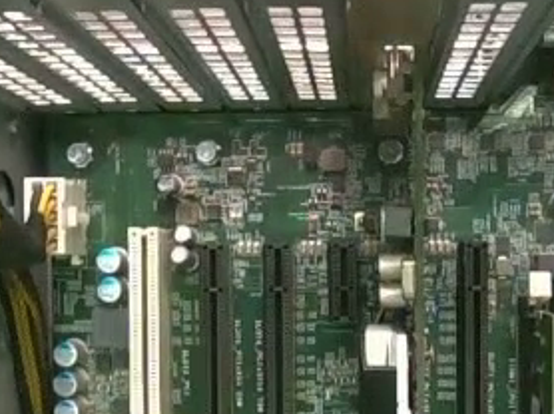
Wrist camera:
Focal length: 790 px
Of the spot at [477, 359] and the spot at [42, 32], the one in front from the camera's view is the spot at [42, 32].
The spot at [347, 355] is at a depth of 247 mm.
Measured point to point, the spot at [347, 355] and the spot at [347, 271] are 28 mm apart.
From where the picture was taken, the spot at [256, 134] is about 258 mm away.
